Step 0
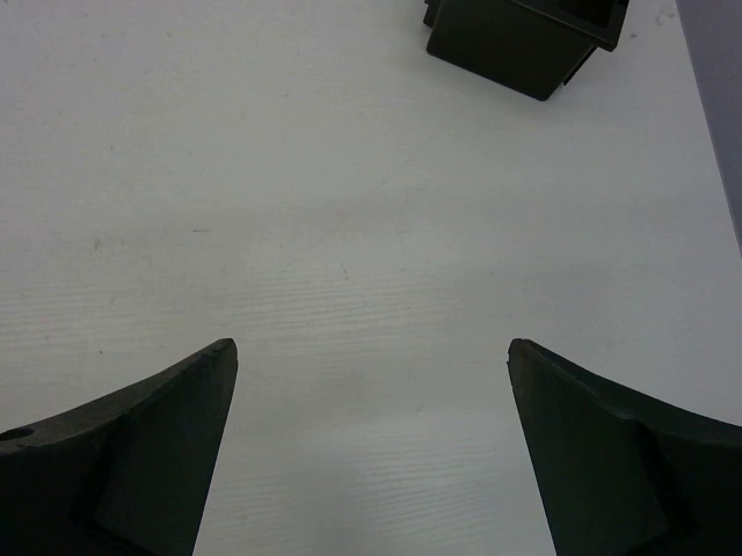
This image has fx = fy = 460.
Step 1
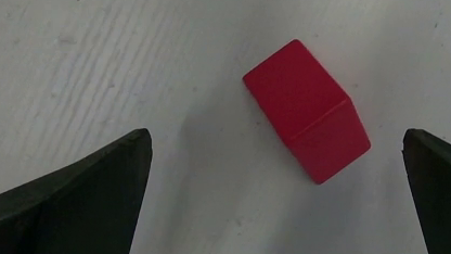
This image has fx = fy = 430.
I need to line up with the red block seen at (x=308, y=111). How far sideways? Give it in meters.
About 0.010 metres right.
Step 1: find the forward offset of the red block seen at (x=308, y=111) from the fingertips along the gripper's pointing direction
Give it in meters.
0.011 metres ahead.
